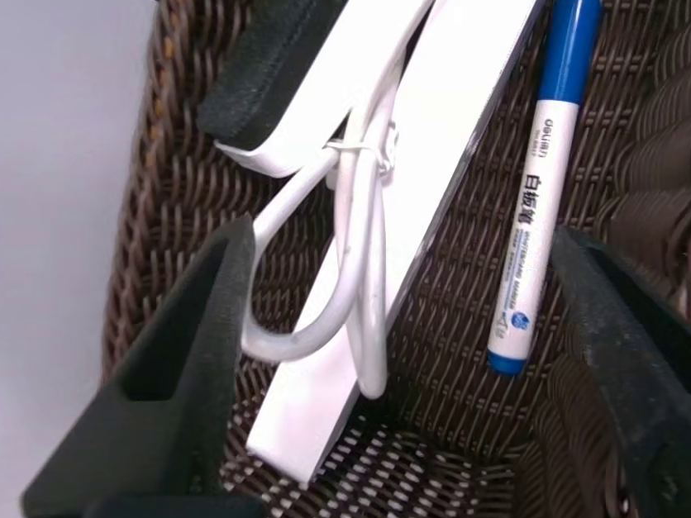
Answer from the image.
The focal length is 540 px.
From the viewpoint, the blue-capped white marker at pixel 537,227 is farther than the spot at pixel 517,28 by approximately 1.9in.
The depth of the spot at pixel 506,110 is 8.9in.
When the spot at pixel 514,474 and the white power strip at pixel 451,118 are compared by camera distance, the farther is the spot at pixel 514,474.
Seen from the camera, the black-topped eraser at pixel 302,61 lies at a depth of 6.8in.
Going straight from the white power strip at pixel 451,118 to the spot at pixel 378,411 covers 5.8in.
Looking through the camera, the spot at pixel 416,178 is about 7.1in away.
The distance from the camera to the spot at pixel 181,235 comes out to 8.6in.
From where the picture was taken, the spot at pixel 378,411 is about 10.2in away.
